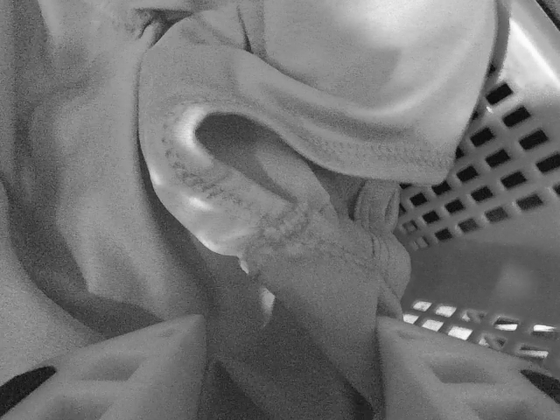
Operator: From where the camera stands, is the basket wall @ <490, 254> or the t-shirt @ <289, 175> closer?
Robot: The t-shirt
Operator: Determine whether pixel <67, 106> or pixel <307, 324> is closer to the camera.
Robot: Pixel <307, 324>
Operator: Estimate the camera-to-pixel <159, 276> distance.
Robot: 3.9 inches
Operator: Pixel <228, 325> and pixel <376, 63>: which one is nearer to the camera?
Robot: Pixel <228, 325>
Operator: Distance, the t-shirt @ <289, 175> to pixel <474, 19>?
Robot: 3.0 inches
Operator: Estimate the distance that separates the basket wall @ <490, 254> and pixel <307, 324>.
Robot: 4.3 inches
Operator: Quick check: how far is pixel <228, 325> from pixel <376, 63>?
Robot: 4.1 inches
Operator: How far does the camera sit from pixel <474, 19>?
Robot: 4.2 inches
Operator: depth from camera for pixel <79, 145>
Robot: 4.3 inches
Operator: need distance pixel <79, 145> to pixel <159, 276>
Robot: 2.0 inches
